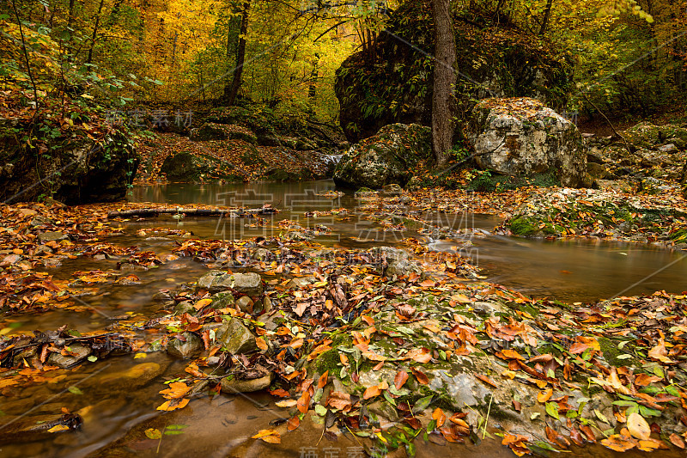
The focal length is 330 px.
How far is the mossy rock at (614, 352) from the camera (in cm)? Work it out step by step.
Opposite edges: (601, 337), (638, 365)
Actual size ≈ 31.7 cm
Apparent size = sqrt((638 - 601)^2 + (365 - 337)^2) = 46 px
Distance = focal length * actual size / apparent size = 330 * 31.7 / 46 = 227.4 cm
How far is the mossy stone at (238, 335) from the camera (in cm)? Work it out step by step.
Opposite edges: (224, 321), (252, 350)
Actual size ≈ 30.5 cm
Apparent size = sqrt((252 - 224)^2 + (350 - 321)^2) = 40 px
Distance = focal length * actual size / apparent size = 330 * 30.5 / 40 = 251.6 cm
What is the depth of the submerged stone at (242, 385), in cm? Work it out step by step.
Opposite edges: (220, 385), (270, 382)
Actual size ≈ 31.6 cm
Apparent size = sqrt((270 - 220)^2 + (385 - 382)^2) = 50 px
Distance = focal length * actual size / apparent size = 330 * 31.6 / 50 = 208.6 cm
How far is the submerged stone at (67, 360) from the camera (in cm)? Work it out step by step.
Opposite edges: (48, 364), (90, 347)
Actual size ≈ 31.6 cm
Apparent size = sqrt((90 - 48)^2 + (364 - 347)^2) = 45 px
Distance = focal length * actual size / apparent size = 330 * 31.6 / 45 = 231.7 cm
